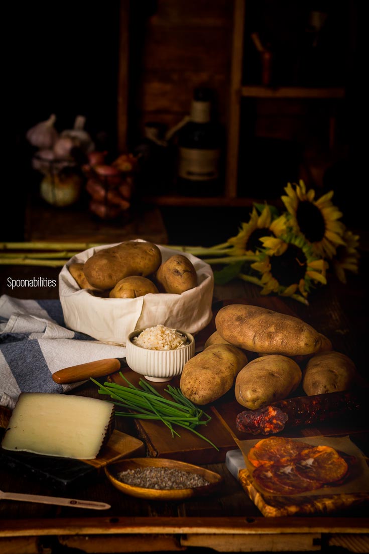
distance from camera to the dark glass bottle at pixel column 199, row 149: 2.16 m
real distance the white cloth liner at pixel column 138, row 308 to the bunch of chives at pixel column 155, row 405: 0.16 m
the bunch of chives at pixel column 155, row 405 distance to camera: 1.24 m
camera-nearest of the white cloth liner at pixel column 138, row 308 and the wooden bowl at pixel column 161, row 492: The wooden bowl
farther item, the surface at column 319, row 84 vs the surface at column 315, row 465: The surface at column 319, row 84
d(the wooden bowl at pixel column 161, row 492, the dark glass bottle at pixel column 199, row 149): 1.21 m
